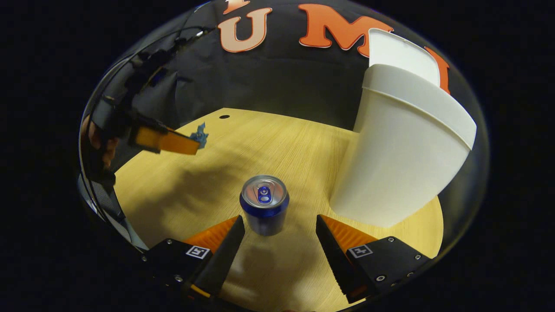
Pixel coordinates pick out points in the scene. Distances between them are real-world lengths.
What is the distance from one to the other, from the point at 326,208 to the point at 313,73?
1.648ft

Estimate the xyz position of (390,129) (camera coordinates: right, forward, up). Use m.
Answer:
(0.112, 0.103, 0.035)

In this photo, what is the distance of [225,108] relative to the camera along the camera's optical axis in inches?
27.37

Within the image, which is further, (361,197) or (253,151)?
(253,151)

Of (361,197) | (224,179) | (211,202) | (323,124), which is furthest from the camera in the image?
(323,124)

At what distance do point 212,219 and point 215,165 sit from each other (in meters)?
0.17

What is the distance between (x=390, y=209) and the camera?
0.16m

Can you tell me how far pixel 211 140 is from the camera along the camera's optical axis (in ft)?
1.41

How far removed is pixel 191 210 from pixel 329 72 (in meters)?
0.61

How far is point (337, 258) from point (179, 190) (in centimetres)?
33.0

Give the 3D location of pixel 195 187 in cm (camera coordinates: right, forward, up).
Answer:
(-18.7, 26.8, -7.2)

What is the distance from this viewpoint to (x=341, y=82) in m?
0.39

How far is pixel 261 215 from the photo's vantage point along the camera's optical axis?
0.14 meters

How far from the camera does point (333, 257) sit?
0.251 feet

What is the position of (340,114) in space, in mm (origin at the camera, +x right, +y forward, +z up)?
(250, 500, 208)

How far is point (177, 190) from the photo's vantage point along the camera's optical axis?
0.829 ft

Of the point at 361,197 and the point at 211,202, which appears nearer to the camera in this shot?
the point at 361,197

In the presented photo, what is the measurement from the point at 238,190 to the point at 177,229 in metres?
0.17

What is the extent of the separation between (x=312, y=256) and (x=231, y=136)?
1.463ft

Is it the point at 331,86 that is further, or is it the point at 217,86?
the point at 217,86

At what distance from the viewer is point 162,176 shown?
0.28 metres

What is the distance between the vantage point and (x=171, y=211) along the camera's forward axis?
0.21m

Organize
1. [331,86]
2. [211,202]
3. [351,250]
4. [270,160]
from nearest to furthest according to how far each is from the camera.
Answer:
[351,250] < [211,202] < [270,160] < [331,86]
